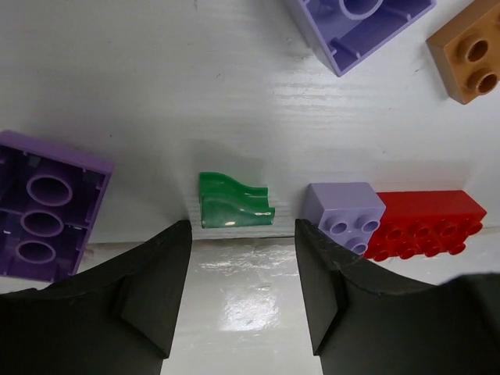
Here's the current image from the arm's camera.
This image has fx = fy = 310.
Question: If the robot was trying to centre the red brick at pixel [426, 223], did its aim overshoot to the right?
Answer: no

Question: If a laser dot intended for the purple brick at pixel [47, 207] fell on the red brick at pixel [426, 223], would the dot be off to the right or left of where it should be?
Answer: right

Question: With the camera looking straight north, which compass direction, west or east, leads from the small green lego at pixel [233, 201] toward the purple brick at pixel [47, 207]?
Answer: west

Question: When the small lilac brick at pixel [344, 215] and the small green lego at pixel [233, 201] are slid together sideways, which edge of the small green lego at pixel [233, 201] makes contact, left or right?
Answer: right

